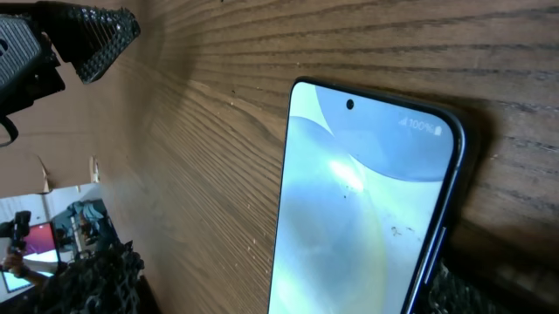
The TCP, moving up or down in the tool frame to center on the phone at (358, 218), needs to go 0.011 m up.
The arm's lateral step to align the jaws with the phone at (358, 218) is 0.028 m right.
